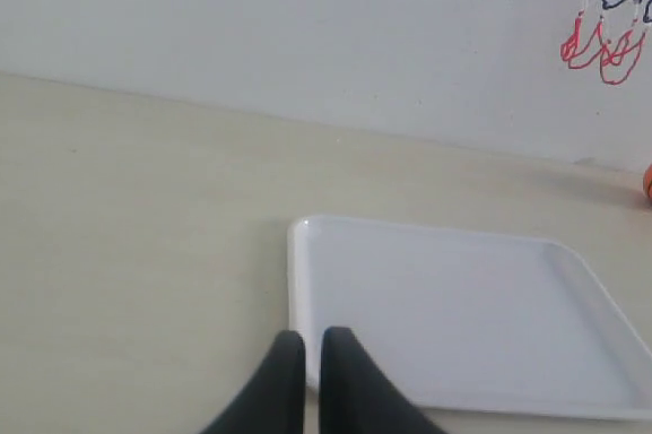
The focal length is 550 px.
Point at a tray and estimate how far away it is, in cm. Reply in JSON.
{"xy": [301, 266], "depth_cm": 43.0}
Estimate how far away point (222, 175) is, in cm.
52.8
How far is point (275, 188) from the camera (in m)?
0.527
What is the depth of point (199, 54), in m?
0.615
